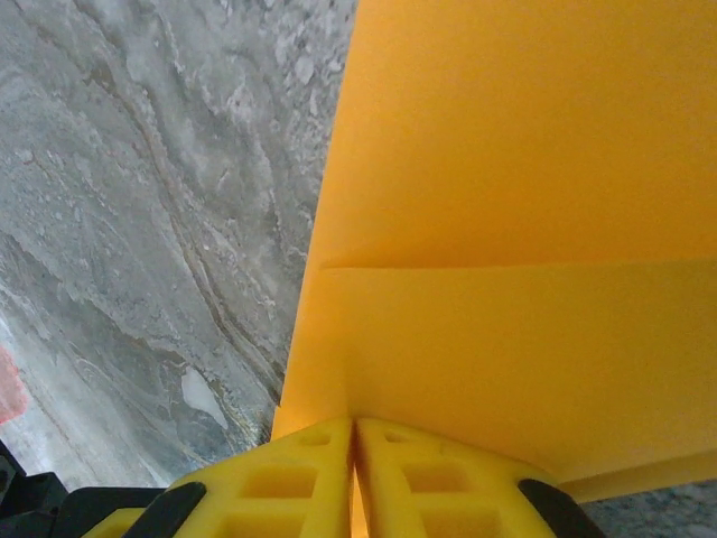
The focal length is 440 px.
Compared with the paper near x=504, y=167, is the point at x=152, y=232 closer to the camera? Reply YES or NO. NO
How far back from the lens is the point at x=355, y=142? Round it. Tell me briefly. 7 cm, roughly.
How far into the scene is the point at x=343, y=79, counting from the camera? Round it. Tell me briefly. It's about 7 cm away.
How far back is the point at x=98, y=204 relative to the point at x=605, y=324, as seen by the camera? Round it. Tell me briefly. The gap is 8 cm.
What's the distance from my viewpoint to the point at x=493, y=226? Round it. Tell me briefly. I'd say 6 cm.
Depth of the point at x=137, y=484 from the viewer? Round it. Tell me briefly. I'd say 20 cm.
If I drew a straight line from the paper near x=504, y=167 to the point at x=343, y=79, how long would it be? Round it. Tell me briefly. I get 3 cm.
